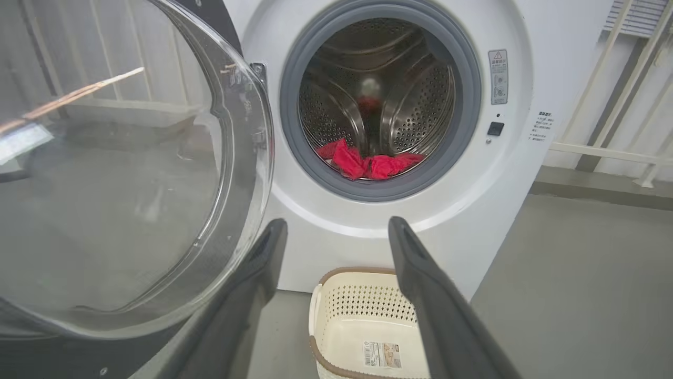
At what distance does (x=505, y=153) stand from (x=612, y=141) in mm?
1369

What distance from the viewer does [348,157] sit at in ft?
1.71

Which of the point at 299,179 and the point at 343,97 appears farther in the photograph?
the point at 343,97

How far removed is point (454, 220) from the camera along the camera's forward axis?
484 mm

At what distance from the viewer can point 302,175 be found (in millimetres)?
481

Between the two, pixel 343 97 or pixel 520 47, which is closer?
pixel 520 47

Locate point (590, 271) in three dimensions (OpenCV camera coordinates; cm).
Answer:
(78.1, 26.7, 75.9)

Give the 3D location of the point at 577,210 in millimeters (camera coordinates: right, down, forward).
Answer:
(1020, 109, 1060)

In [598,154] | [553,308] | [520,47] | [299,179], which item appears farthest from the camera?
[598,154]

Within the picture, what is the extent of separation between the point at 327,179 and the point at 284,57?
218mm

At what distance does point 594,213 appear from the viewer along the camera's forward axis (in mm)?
1047

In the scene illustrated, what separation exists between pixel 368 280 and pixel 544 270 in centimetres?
59.1

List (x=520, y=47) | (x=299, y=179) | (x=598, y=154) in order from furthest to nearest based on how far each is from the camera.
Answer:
(x=598, y=154)
(x=299, y=179)
(x=520, y=47)

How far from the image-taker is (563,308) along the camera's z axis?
0.64 m

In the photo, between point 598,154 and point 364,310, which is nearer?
point 364,310

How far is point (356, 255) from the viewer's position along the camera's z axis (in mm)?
545

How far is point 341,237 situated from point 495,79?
37.8 centimetres

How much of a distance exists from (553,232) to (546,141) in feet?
2.41

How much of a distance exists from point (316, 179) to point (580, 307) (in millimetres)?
770

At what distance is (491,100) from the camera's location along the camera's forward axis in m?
0.40

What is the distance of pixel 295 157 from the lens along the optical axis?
18.27 inches

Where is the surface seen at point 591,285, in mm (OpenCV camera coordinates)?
(738, 291, 713)

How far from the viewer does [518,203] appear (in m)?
0.46
